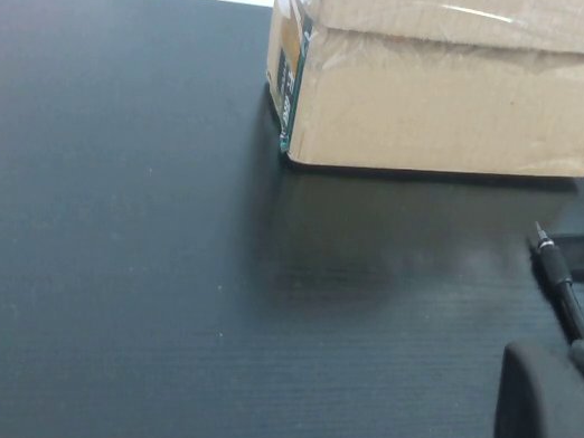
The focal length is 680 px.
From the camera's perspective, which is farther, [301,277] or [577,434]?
[301,277]

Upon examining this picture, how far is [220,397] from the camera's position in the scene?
0.871 feet

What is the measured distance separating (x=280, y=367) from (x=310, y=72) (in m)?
0.165

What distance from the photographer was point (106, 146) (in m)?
0.389

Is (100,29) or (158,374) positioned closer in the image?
(158,374)

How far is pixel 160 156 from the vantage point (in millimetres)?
391

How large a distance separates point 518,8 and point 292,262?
172 mm

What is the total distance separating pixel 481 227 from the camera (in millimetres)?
389

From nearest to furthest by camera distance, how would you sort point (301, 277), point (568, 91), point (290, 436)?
1. point (290, 436)
2. point (301, 277)
3. point (568, 91)

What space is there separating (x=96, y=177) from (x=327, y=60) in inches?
5.38

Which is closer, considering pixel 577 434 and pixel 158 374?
pixel 577 434

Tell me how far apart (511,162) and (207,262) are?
21.1 centimetres

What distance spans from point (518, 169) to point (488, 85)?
70mm

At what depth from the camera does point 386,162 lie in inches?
16.24

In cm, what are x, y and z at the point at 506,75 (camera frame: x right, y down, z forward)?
(11.9, -7.9, 38.1)

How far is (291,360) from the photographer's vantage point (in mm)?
287

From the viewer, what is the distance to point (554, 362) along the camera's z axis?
0.099 m

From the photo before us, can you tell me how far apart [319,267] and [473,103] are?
13.9 cm

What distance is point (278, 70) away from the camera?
0.437 m

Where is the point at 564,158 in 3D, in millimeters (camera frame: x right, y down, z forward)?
(170, -38, 427)

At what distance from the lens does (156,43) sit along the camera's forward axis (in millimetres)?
504

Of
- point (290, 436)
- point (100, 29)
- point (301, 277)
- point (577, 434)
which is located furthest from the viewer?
point (100, 29)

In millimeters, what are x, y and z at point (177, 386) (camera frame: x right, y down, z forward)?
(-45, 66, 267)
